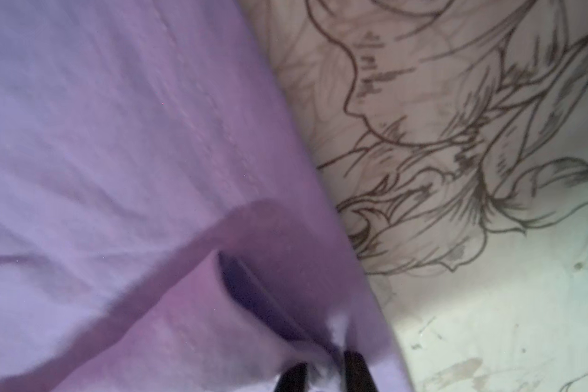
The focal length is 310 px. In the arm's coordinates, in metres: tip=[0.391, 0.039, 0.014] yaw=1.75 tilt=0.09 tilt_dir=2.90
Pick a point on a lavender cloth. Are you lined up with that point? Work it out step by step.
Lavender cloth: at (55, 113)
Where the gripper would land: (327, 372)
Offset right in the image ≈ -0.057 m
Offset up in the image ≈ 0.072 m
Image right, in the arm's axes = (cos(yaw), sin(yaw)) = (cos(1.75), sin(1.75)) = (-0.178, 0.984)
Image up, in the arm's axes = (-sin(yaw), cos(yaw)) = (-0.984, -0.178)
Move = offset right × image right + offset up × image up = -0.057 × (-0.178, 0.984) + 0.072 × (-0.984, -0.178) = (-0.061, -0.069) m
Target = tip + move = (0.391, 0.039) + (-0.061, -0.069) = (0.330, -0.030) m
Length of the move = √((-0.061)² + (-0.069)²) = 0.092 m
Lined up (within 0.02 m)? 0.092 ≥ 0.02, so no
